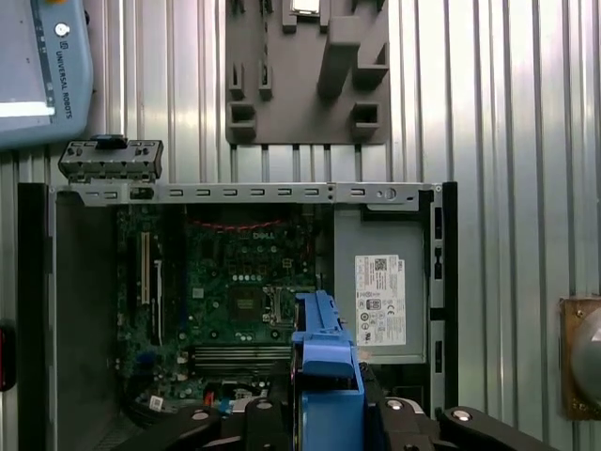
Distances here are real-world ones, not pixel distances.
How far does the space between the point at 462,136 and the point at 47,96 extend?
20.19 inches

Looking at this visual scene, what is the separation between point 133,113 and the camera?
1.538 feet

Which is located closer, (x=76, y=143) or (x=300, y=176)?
(x=76, y=143)

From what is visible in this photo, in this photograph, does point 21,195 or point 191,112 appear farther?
point 191,112

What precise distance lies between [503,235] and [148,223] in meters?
0.45

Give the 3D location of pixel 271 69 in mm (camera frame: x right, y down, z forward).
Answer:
(-36, -203, 467)

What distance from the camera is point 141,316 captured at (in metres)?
0.45

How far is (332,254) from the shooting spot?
328 mm

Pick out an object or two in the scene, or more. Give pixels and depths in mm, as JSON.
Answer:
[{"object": "silver power supply", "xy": [380, 296], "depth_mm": 318}]

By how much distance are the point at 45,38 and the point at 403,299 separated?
1.621 ft

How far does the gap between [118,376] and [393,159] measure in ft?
1.43

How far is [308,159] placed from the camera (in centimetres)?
47.2

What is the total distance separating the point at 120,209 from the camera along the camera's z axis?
17.79 inches

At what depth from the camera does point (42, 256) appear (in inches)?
11.84

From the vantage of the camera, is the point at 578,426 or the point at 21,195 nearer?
the point at 21,195

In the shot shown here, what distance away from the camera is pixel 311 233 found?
456 millimetres

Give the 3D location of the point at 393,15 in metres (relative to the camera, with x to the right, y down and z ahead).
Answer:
(0.121, -0.278, 0.478)

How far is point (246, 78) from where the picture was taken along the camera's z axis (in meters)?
0.47
